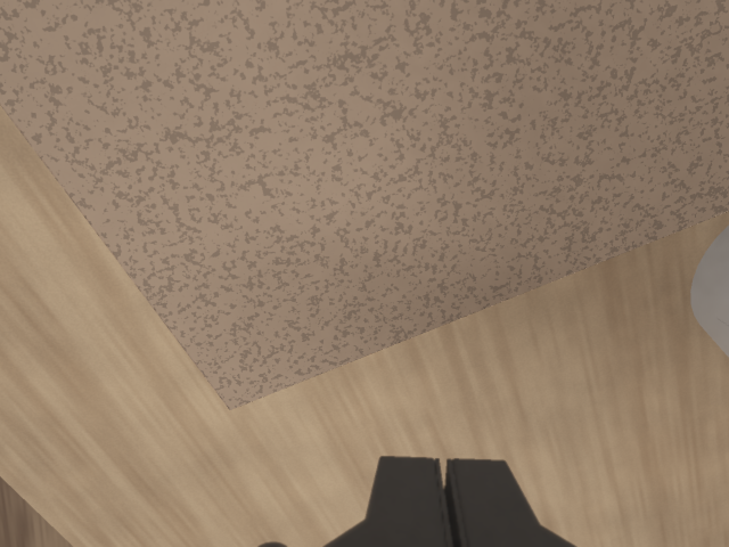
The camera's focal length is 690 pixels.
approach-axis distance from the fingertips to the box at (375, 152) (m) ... 0.096
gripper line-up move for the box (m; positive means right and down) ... [-0.009, -0.033]
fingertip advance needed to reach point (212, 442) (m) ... 0.135
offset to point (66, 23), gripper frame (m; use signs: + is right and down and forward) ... [-0.078, -0.064, +0.078]
